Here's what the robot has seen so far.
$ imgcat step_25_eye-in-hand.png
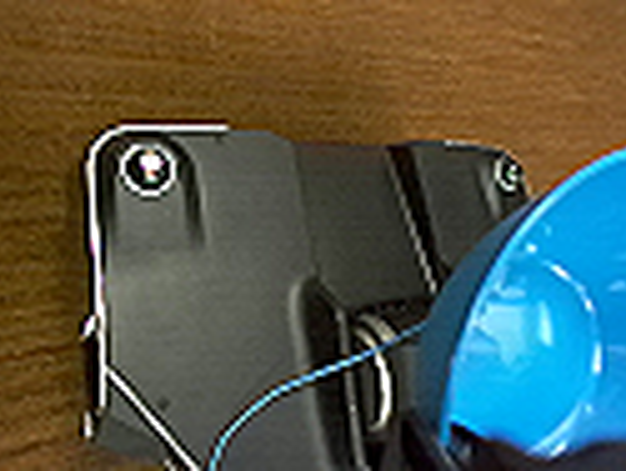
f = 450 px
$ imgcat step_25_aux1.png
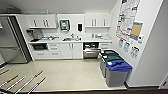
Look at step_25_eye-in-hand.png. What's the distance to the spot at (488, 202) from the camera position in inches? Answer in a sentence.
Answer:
In camera coordinates, the spot at (488, 202) has a depth of 27.0 inches.
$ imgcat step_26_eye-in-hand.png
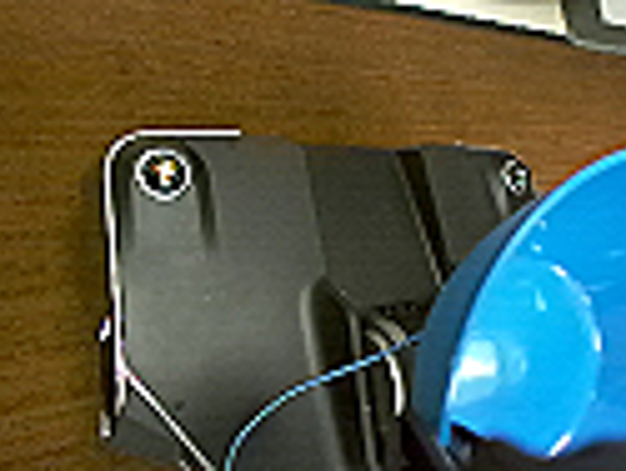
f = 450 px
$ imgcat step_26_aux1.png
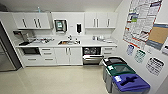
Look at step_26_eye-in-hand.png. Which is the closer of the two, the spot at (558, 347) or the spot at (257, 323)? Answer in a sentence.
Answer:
Out of the spot at (558, 347) and the spot at (257, 323), closest to the camera is the spot at (558, 347).
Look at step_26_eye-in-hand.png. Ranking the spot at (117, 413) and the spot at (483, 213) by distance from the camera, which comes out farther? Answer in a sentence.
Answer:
Measured from the camera, the farther of the spot at (117, 413) and the spot at (483, 213) is the spot at (483, 213).
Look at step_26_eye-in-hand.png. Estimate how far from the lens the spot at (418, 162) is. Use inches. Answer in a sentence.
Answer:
The camera sees the spot at (418, 162) at a depth of 26.3 inches.
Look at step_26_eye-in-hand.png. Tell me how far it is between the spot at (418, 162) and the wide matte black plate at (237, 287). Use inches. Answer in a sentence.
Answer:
The distance of the spot at (418, 162) from the wide matte black plate at (237, 287) is about 13.3 inches.
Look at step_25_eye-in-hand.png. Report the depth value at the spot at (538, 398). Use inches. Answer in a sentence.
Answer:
The picture puts the spot at (538, 398) at a depth of 7.3 inches.
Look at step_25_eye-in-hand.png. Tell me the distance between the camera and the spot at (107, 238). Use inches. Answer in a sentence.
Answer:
The distance between the lens and the spot at (107, 238) is 17.9 inches.
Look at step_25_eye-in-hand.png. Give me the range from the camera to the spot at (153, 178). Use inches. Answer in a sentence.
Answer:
In camera coordinates, the spot at (153, 178) has a depth of 19.0 inches.
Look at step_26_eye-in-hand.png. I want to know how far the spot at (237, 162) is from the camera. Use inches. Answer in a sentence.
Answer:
Measured from the camera, the spot at (237, 162) is 21.1 inches away.
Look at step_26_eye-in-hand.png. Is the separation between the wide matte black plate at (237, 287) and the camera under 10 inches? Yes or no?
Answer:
no
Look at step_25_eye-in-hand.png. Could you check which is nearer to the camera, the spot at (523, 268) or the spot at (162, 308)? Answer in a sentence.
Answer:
For the spot at (523, 268) versus the spot at (162, 308), closer to the camera is the spot at (523, 268).
